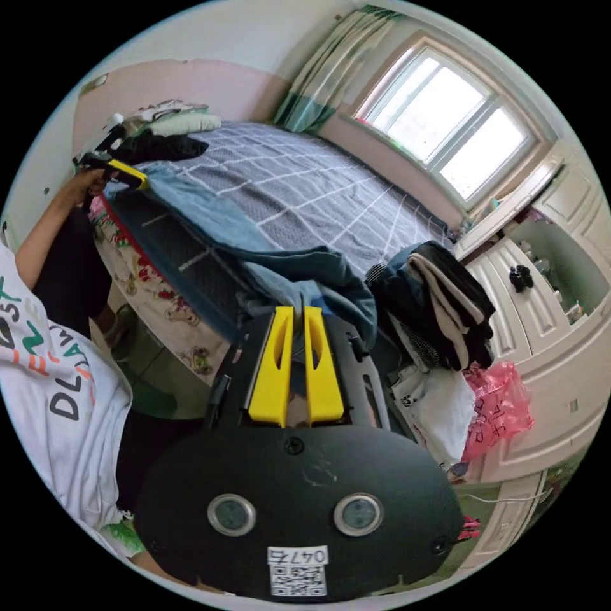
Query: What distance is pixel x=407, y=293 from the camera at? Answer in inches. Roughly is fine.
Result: Roughly 14 in from the viewpoint.
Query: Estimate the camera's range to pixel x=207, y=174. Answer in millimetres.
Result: That's 466 mm.
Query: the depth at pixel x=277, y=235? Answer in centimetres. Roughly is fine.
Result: Estimated at 47 cm.
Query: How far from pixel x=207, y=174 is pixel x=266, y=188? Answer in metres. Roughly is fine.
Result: It's about 0.23 m.
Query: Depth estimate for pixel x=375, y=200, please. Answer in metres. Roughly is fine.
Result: Estimated at 1.03 m.
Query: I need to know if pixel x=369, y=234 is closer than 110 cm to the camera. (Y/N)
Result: Y.
